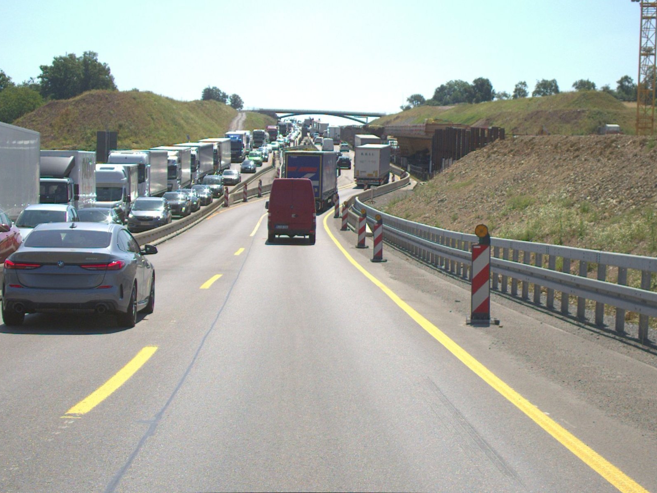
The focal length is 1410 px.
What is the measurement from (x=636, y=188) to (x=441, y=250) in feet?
28.1

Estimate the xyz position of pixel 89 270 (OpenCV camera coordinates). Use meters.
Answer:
(-2.98, 0.30, 17.51)

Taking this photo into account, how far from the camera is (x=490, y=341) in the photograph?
60.4 ft

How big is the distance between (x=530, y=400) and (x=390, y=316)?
32.9 ft

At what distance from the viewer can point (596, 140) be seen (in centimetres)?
7105

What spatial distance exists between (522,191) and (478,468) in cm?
6175

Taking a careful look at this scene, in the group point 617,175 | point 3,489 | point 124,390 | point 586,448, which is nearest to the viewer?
point 3,489

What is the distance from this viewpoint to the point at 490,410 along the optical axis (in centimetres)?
1177

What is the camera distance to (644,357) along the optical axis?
16.9 metres

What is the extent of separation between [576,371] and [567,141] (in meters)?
64.1

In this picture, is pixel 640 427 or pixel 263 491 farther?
pixel 640 427

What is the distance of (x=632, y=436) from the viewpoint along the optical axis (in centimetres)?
1049

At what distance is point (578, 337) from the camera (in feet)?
63.4

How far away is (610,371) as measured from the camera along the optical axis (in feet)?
49.5

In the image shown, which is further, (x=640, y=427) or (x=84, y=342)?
(x=84, y=342)

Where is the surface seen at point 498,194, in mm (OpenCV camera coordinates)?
(8968, -2696, 74439)

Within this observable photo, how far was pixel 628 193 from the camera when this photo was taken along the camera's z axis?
51397 mm

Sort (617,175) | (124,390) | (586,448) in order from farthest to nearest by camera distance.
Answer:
(617,175) → (124,390) → (586,448)

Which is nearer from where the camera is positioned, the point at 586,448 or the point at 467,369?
the point at 586,448

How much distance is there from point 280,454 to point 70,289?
9014 millimetres

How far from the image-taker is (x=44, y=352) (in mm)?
15587

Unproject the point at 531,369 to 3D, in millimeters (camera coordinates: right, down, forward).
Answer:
(2152, 1298, 14926)

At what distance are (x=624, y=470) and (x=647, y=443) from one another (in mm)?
1188
